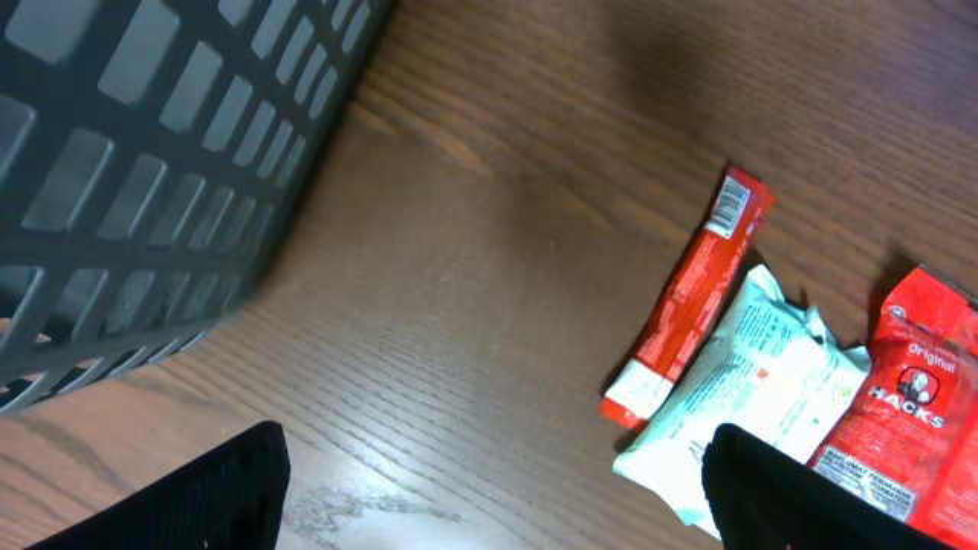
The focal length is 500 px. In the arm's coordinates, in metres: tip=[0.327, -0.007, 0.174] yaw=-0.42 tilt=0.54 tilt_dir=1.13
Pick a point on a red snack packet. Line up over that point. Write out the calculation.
Red snack packet: at (688, 307)
Spot straight below the gripper: (486, 362)
Gap right in the picture ~ 0.110 m
Gap up in the picture ~ 0.031 m
Picture right, in the arm's axes = (cos(yaw), sin(yaw)) = (cos(-0.42), sin(-0.42)) = (0.913, -0.408)
Picture up, in the arm's axes = (-sin(yaw), cos(yaw)) = (0.408, 0.913)
Move = gap right * picture right + gap up * picture up = 0.110 * (0.913, -0.408) + 0.031 * (0.408, 0.913) = (0.113, -0.017) m
Goal = tip + move = (0.327, -0.007) + (0.113, -0.017) = (0.440, -0.024) m
Length of the move = sqrt(0.113**2 + (-0.017)**2) = 0.114 m
Lined up before the move (within 0.02 m)? 0.114 >= 0.02, so no
